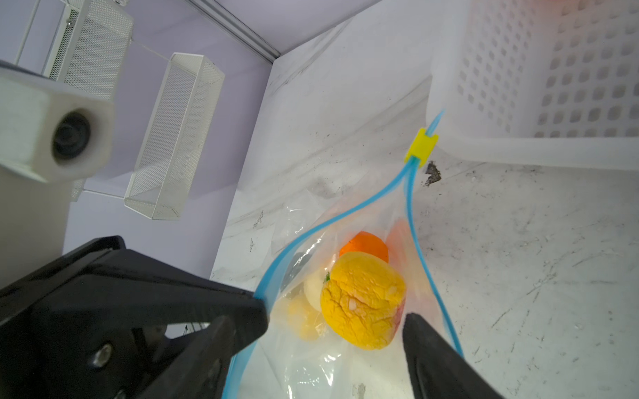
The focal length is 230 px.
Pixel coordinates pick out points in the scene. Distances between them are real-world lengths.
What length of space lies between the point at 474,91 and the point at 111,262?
249 millimetres

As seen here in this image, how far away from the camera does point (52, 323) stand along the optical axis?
8.0 centimetres

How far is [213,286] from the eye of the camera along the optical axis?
113mm

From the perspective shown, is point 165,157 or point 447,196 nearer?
point 447,196

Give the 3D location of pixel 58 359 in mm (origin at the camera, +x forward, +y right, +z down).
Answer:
(82, -92, 53)

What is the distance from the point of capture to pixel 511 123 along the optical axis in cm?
20.6

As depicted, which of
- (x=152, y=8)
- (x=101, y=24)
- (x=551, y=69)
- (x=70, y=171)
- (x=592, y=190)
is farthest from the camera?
(x=152, y=8)

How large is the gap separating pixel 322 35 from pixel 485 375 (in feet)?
1.90

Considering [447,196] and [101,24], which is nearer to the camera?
[447,196]

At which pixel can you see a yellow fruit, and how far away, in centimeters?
(362, 305), 16.4 centimeters

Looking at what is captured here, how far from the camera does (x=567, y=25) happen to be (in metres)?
0.20

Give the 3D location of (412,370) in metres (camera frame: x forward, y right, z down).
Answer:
(0.091, 0.035, 0.060)

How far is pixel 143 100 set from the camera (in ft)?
1.72

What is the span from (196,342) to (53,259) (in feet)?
0.32

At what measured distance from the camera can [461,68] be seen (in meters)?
0.17

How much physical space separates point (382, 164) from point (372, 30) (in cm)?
23.7

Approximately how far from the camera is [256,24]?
0.61 metres

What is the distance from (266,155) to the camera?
1.872ft
